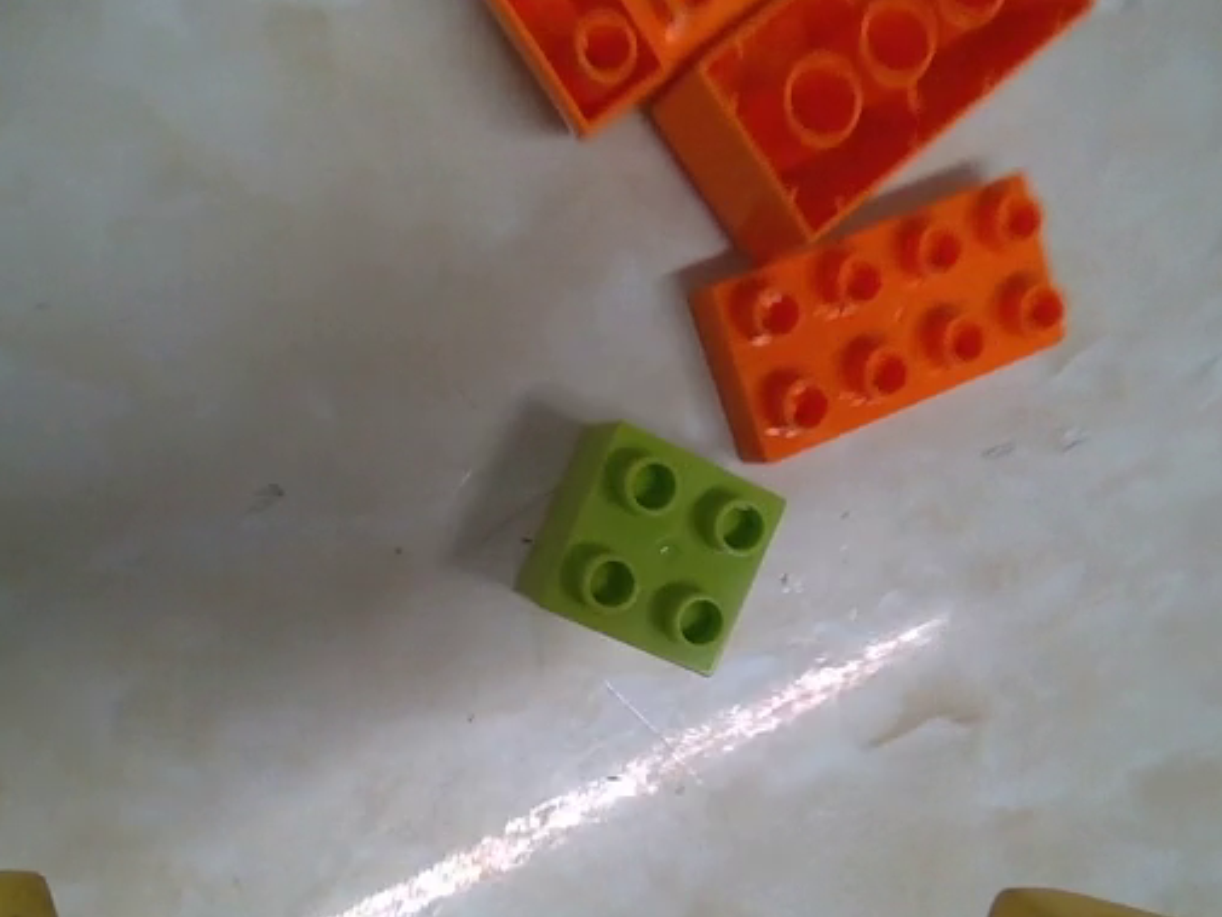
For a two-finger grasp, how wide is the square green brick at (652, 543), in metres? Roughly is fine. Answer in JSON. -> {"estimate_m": 0.03}
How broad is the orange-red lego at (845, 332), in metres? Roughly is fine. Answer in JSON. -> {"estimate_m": 0.03}
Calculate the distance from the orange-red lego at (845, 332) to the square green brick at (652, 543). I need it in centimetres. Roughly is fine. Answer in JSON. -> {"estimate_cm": 5}
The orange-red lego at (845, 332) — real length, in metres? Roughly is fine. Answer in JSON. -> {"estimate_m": 0.06}
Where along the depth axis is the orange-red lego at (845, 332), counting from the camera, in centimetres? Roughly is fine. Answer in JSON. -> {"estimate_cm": 16}
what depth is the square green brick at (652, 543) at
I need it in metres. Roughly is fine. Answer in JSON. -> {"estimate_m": 0.15}
